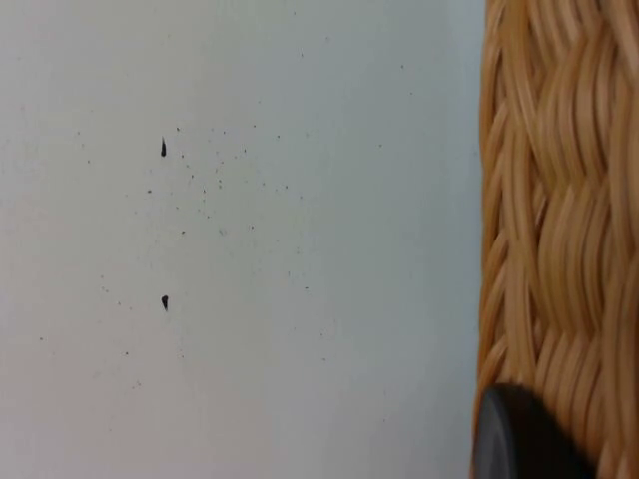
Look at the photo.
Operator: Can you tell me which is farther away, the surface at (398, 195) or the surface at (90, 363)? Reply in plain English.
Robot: The surface at (398, 195), by depth.
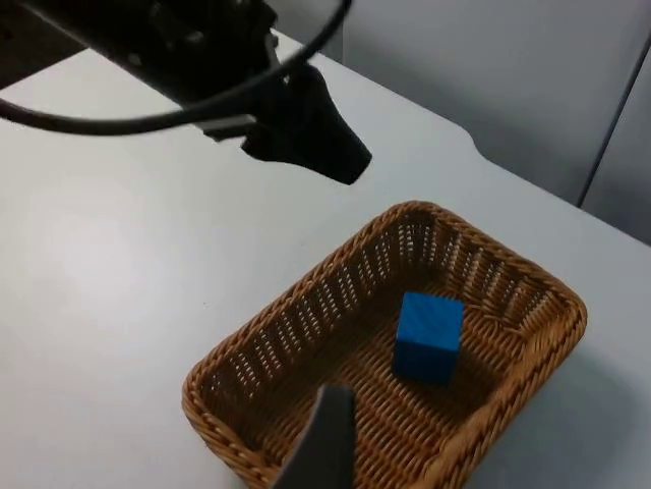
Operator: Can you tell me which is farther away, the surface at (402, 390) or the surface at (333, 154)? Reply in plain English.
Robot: The surface at (402, 390), by depth.
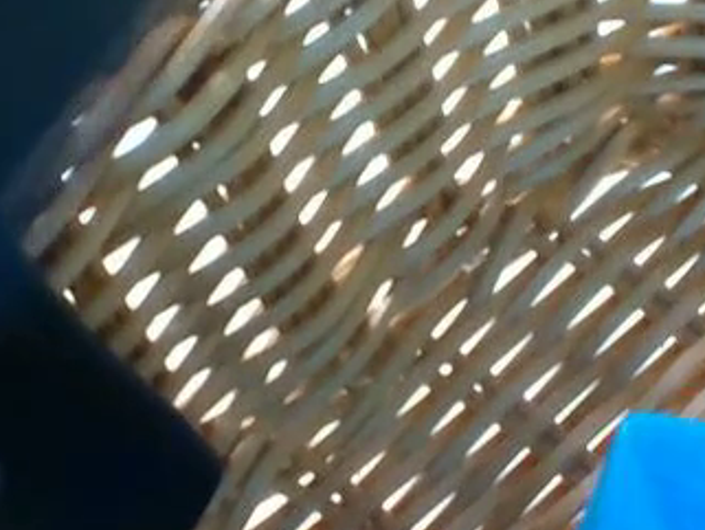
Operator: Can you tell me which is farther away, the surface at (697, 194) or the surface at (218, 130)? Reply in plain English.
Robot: The surface at (697, 194), by depth.
